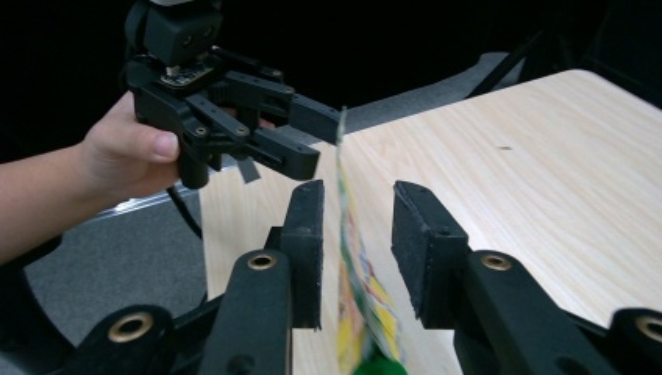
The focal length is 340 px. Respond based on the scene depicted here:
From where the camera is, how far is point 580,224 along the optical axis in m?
0.340

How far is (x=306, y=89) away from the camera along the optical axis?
1158mm

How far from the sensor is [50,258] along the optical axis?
1.145 metres

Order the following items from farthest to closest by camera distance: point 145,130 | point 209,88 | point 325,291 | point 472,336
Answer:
point 325,291 → point 209,88 → point 145,130 → point 472,336

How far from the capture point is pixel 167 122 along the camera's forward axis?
19.7 cm

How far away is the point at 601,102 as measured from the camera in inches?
18.09

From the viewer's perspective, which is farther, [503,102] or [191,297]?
[191,297]

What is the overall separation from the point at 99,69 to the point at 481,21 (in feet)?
4.170

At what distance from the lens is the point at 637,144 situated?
0.403m

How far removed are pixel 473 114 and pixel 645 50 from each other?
1076 mm

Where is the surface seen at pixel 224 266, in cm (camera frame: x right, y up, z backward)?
(-11.0, -8.2, -35.2)

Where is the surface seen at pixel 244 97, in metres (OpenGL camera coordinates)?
(-0.061, 0.063, -0.240)

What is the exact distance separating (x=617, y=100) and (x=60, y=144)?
138.8 centimetres

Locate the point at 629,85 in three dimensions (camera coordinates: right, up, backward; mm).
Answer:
(1049, 357, -1181)

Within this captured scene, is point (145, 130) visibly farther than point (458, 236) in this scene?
Yes

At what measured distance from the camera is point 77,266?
111.2 centimetres

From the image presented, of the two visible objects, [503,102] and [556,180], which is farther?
[503,102]

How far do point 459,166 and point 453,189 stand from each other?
0.130 feet

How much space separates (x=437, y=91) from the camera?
1.502m

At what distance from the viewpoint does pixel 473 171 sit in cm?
40.1

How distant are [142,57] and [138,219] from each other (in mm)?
1175

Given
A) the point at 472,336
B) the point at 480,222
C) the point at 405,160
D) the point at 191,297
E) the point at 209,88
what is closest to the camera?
the point at 472,336

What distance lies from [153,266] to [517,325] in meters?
1.210
